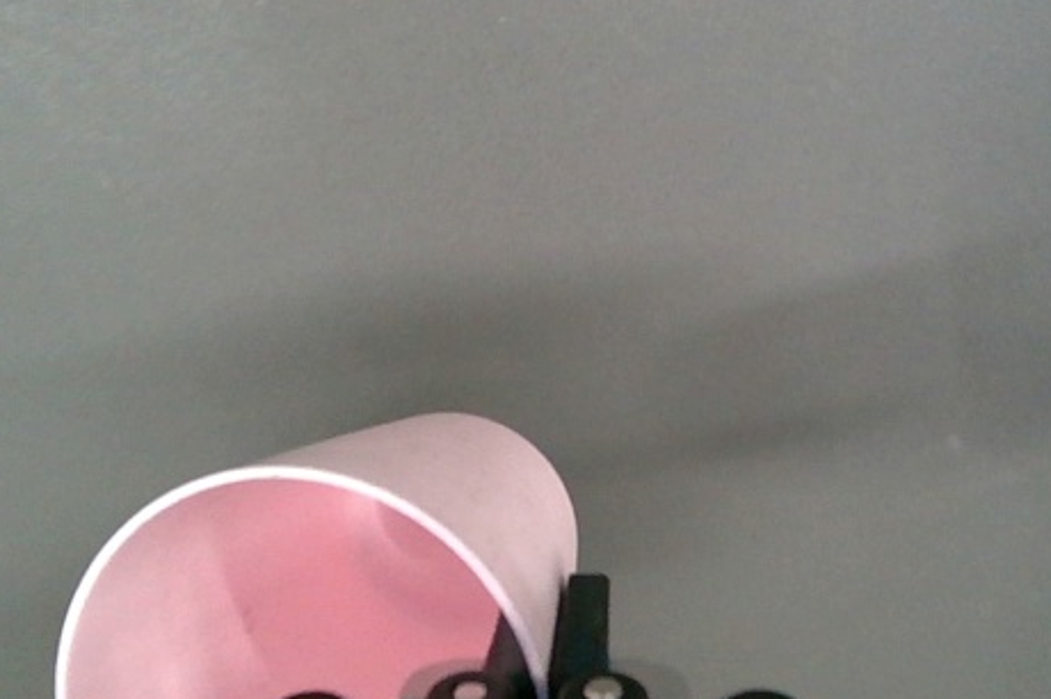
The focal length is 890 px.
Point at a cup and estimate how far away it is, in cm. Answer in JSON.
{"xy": [355, 565], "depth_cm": 21.4}
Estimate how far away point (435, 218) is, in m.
0.30
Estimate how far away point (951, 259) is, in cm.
29.7
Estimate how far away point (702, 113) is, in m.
0.28
